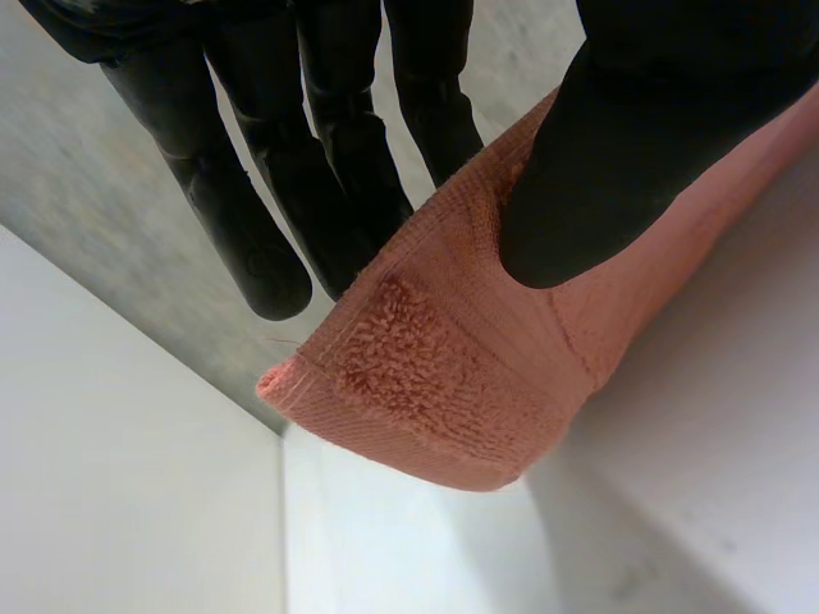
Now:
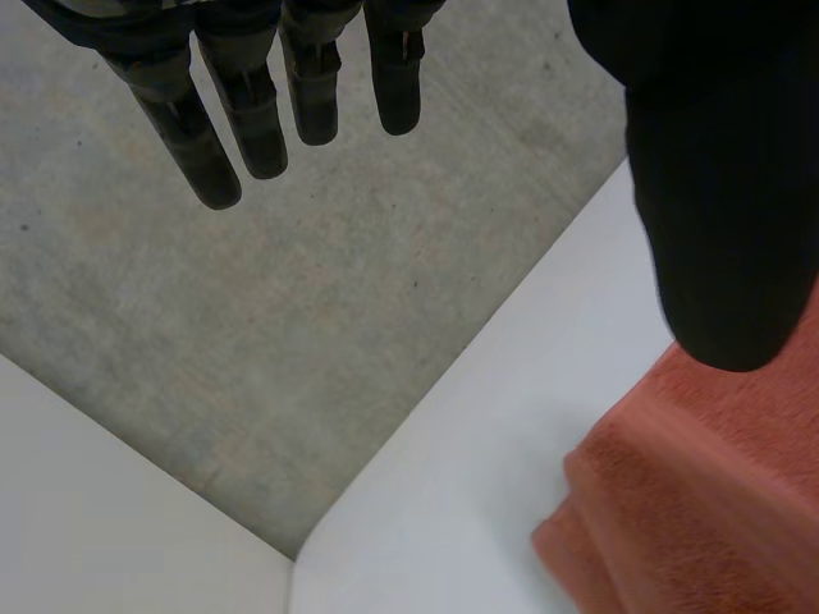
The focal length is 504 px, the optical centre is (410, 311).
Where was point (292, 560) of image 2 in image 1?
[279, 436]
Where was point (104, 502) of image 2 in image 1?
[147, 380]
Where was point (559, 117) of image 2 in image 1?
[517, 100]
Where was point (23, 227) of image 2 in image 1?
[63, 152]
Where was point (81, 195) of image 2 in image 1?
[114, 128]
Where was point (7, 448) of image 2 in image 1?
[74, 335]
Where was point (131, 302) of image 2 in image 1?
[155, 224]
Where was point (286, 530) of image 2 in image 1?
[271, 412]
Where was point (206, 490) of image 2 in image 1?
[212, 379]
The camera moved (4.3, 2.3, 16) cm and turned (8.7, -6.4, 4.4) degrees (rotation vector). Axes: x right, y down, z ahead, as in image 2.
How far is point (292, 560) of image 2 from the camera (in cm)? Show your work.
In image 1: (279, 436)
Lens distortion: small
Corrected for the turn = (279, 436) rotated by (-8.7, 6.4, -4.4) degrees = (346, 525)
Shift in x = 346 - 292 = 54 px
Pixels from centre = 346 - 410 = -64 px
Depth = (focal length * move right - pixels from centre * move ahead) / shift = (504 * 4.3 - (-64) * 16) / 54 = (2167.2 - (-1024)) / 54 = 3191.2 / 54 = 59.1 cm
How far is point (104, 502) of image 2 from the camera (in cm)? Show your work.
In image 1: (147, 380)
Lens distortion: small
Corrected for the turn = (147, 380) rotated by (-8.7, 6.4, -4.4) degrees = (216, 473)
Shift in x = 216 - 104 = 112 px
Pixels from centre = 216 - 410 = -194 px
Depth = (focal length * move right - pixels from centre * move ahead) / shift = (504 * 4.3 - (-194) * 16) / 112 = (2167.2 - (-3104)) / 112 = 5271.2 / 112 = 47.1 cm
